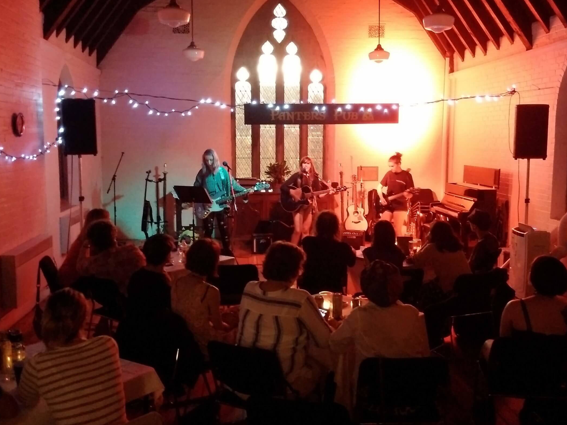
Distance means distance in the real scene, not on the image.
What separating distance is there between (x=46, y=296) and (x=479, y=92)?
23.5 ft

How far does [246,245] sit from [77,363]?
7.25m

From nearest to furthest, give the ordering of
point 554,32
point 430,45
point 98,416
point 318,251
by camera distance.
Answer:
point 98,416
point 318,251
point 554,32
point 430,45

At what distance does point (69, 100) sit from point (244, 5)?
15.3 ft

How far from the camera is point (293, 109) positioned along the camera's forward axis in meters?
9.06

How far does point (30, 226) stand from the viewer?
20.9ft

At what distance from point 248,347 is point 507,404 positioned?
222 cm

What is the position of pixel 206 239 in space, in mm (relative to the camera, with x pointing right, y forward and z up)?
(-496, 3711, -175)

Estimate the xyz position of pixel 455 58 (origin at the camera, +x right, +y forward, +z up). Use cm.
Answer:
(316, 1034, 284)

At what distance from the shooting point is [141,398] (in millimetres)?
3098

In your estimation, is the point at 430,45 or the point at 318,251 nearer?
the point at 318,251

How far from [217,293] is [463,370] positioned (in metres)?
2.26

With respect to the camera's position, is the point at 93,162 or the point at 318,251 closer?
the point at 318,251

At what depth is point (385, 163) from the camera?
10.7 m

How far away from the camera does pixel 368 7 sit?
10342 millimetres

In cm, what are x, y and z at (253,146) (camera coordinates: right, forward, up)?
(-57, 1088, 126)

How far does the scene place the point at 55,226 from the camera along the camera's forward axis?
7.65 meters

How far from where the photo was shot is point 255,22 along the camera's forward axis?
10598 millimetres

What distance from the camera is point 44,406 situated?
7.66 ft

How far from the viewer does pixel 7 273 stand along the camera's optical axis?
541 centimetres

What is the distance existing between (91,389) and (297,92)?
9.15 m

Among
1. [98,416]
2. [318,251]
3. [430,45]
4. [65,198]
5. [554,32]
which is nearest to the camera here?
[98,416]
